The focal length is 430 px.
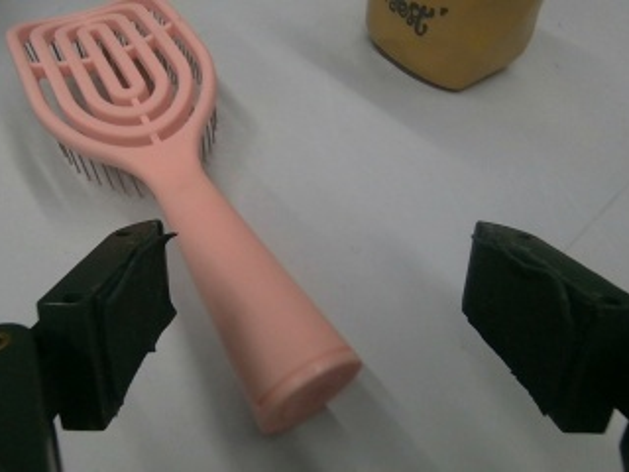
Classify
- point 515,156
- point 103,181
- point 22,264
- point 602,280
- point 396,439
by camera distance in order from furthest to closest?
point 515,156 > point 103,181 > point 22,264 > point 396,439 > point 602,280

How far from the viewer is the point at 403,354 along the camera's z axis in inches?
5.52

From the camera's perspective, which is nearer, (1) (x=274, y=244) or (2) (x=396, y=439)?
(2) (x=396, y=439)

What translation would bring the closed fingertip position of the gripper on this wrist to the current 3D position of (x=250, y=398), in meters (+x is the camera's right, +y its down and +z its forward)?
(-0.016, 0.034, -0.007)

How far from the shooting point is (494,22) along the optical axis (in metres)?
0.20

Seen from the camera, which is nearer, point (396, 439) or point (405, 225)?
point (396, 439)

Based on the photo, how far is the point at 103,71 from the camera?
0.17m

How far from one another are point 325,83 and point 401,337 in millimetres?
139

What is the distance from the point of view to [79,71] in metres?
0.17

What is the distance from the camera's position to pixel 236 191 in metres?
0.18

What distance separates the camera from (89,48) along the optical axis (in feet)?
0.58

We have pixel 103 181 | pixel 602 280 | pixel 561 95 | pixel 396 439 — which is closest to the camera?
pixel 602 280

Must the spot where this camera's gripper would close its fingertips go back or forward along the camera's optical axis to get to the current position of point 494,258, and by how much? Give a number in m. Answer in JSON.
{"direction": "back", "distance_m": 0.024}

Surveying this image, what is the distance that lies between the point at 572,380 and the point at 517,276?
1.9cm

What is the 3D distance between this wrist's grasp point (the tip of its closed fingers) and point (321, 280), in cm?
4.3

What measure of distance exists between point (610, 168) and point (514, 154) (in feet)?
0.13

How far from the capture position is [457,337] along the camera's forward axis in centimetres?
14.5

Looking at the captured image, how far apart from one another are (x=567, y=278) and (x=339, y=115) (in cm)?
15.2

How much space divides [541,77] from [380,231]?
0.463ft

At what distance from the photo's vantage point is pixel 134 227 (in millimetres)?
89

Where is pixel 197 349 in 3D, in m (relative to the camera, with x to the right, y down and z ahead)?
(-0.038, 0.037, 0.137)

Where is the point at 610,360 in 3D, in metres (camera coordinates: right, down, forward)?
(0.046, 0.020, 0.070)

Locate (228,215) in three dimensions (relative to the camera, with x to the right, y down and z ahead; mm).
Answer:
(-28, -7, 138)

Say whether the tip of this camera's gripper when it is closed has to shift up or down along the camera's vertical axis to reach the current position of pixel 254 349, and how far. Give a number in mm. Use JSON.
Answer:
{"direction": "down", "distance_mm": 22}

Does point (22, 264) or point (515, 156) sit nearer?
point (22, 264)

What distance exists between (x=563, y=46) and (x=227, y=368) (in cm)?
25.6

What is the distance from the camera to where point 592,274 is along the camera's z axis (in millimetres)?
76
